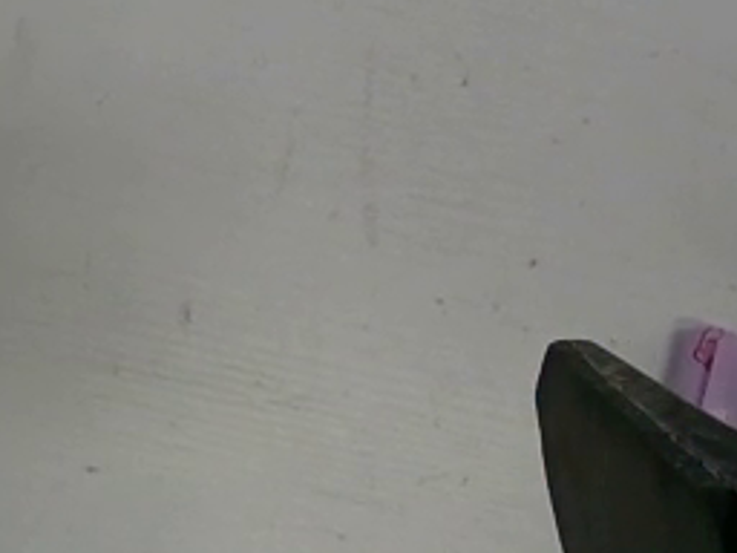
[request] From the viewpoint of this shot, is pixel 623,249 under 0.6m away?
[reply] Yes
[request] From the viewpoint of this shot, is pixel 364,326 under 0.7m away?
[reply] Yes
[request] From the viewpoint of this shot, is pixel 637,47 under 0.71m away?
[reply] Yes
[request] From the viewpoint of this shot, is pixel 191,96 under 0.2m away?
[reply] No
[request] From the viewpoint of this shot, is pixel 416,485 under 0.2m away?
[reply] No
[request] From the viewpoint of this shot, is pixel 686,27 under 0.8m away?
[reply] Yes
